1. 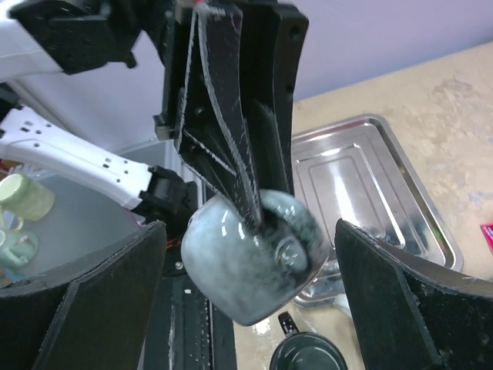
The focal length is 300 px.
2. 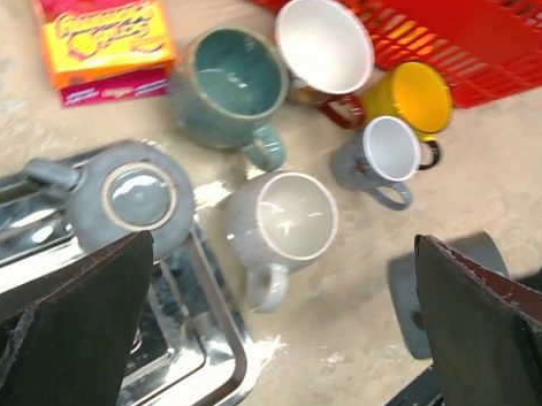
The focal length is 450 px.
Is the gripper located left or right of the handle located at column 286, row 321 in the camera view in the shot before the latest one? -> left
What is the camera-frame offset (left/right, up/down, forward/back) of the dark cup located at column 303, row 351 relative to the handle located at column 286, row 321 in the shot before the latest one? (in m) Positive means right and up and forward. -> [0.018, -0.027, -0.022]
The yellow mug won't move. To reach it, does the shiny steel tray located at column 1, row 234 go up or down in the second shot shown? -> up
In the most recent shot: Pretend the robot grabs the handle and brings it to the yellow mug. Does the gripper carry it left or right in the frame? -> right
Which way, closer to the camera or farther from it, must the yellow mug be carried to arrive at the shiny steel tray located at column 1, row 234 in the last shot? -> closer
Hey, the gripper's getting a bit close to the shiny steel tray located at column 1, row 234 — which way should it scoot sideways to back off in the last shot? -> right
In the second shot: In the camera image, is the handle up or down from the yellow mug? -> down
